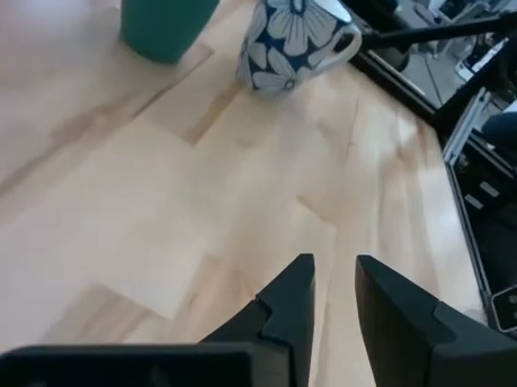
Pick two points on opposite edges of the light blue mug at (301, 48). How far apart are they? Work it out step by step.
Real size ≈ 12.1 cm
Edges: (241, 48), (358, 48)
Apparent size = 358 - 241 = 117 px
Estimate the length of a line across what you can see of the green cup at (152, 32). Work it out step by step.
Real size ≈ 6.3 cm
Edges: (121, 32), (199, 32)
Apparent size = 199 - 121 = 78 px
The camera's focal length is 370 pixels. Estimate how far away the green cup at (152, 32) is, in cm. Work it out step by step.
Depth = focal length · real size / apparent size = 370 · 6.3 / 78 = 29.9 cm
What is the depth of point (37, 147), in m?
0.197
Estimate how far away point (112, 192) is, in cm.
20.8
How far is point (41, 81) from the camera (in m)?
0.224
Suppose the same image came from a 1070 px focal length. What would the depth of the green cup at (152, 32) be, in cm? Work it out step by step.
Depth = focal length · real size / apparent size = 1070 · 6.3 / 78 = 86.4 cm
